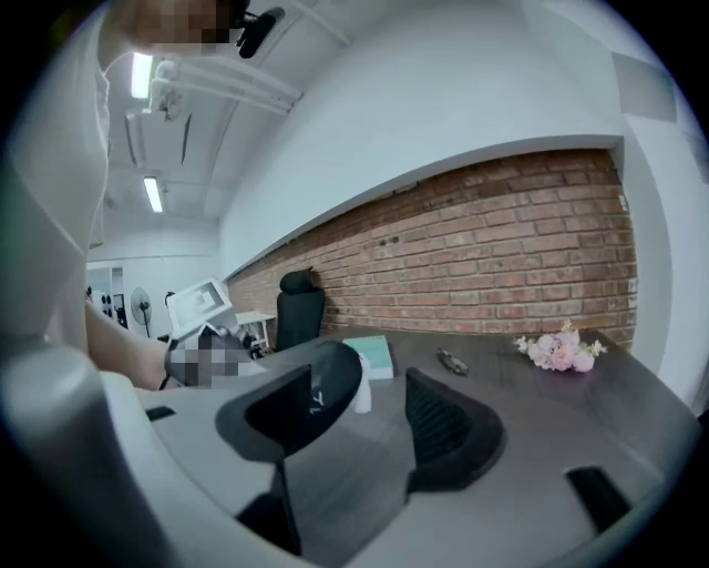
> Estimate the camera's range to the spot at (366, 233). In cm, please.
86.5 cm.
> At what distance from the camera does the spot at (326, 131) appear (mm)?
818 mm.
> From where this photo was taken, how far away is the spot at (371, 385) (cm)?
38.1 cm.
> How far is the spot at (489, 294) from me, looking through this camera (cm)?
53.3 cm.
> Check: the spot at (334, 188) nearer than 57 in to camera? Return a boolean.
True
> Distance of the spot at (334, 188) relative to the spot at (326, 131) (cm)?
45.2 cm.
